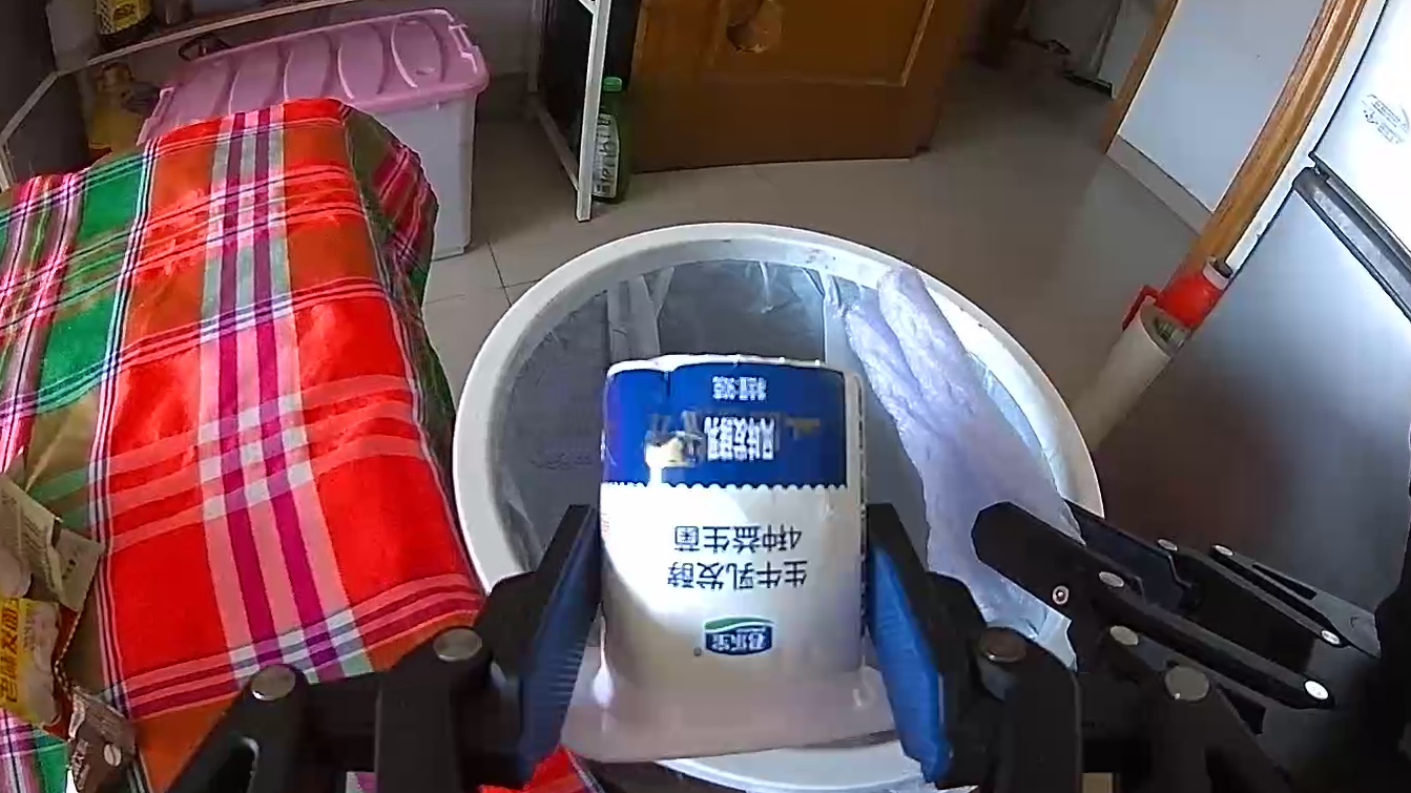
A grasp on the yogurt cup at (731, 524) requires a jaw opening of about 4 centimeters.
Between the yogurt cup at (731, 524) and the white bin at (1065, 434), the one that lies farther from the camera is the white bin.
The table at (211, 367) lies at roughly 19 centimeters from the camera.
